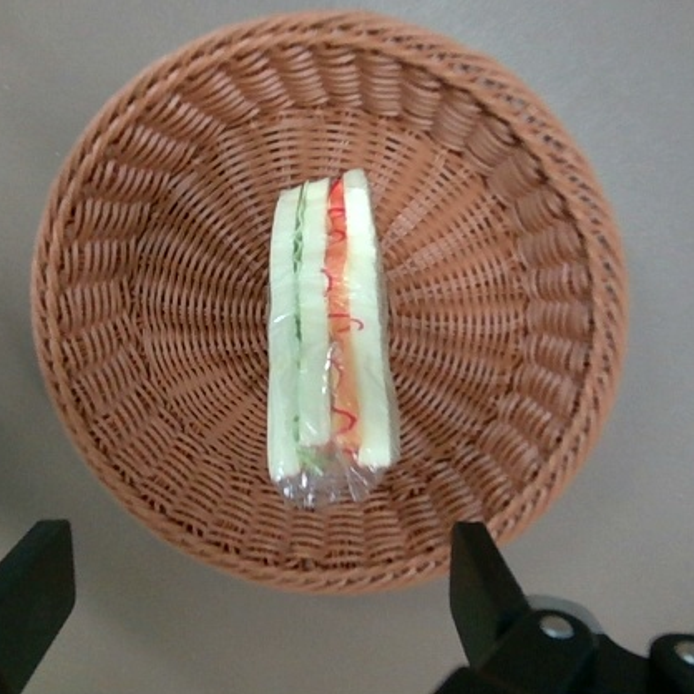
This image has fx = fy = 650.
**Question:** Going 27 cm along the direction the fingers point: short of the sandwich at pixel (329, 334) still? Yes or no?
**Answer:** No

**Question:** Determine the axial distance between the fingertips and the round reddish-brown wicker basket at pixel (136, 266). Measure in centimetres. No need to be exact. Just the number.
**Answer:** 21

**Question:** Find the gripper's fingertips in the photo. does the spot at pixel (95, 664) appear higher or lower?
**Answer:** Lower

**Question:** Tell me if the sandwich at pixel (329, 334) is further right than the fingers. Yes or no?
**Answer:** Yes

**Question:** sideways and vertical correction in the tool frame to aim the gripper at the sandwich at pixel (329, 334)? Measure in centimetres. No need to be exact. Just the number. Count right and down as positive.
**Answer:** (2, -3)

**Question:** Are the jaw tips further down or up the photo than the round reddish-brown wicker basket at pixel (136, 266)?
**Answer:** Down

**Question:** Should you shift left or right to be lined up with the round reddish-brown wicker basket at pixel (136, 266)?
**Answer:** left

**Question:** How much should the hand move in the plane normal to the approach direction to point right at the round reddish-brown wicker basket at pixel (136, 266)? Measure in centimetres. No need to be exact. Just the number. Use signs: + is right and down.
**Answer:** (-9, -5)

